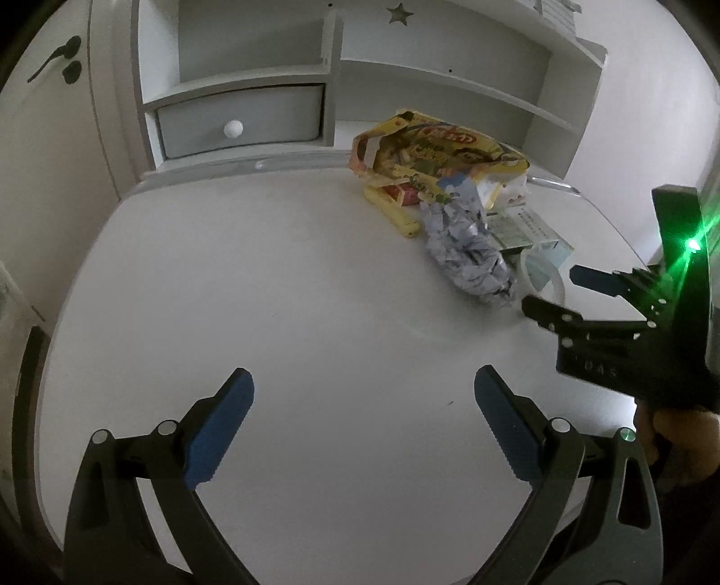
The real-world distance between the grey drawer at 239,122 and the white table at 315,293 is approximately 27.3 centimeters.
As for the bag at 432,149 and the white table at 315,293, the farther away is the bag.
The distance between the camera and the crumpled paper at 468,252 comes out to 17.8 centimeters.
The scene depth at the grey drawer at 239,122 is 27.9 centimeters.
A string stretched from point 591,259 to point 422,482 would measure 33.2 centimeters.
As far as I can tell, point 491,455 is 12.0 centimeters from the camera.
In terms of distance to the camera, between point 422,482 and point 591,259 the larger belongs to point 591,259.
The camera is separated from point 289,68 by 28.9 centimeters.
